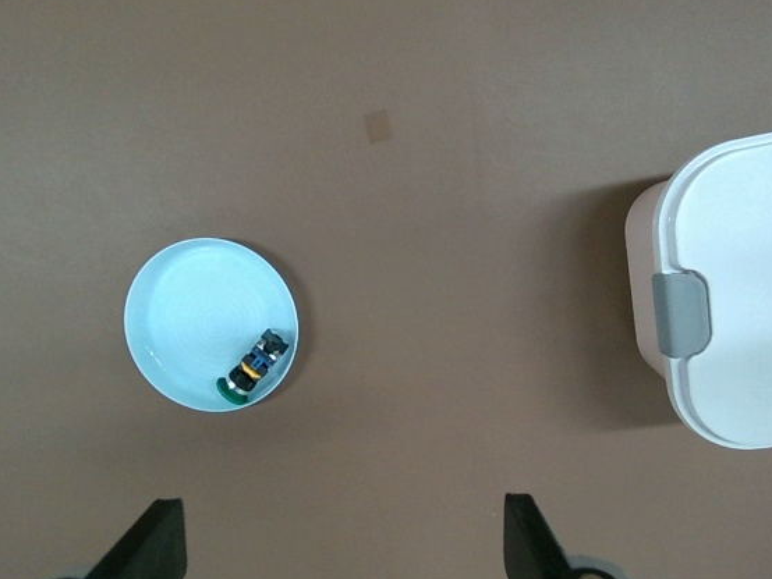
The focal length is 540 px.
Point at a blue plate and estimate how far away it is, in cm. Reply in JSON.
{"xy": [202, 301], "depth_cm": 57.5}
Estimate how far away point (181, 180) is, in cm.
56.0
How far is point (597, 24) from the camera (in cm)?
51.5
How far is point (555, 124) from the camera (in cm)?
53.0
